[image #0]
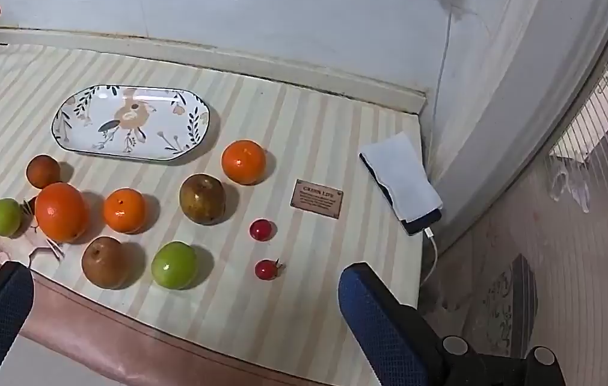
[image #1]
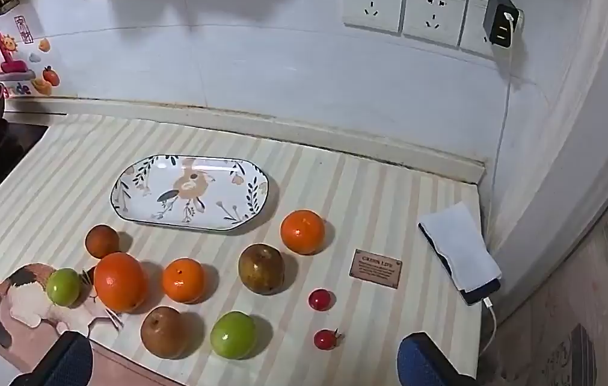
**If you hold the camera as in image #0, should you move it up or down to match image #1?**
up

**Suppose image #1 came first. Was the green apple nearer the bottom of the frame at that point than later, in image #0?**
yes

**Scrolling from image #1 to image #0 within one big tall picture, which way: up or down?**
down

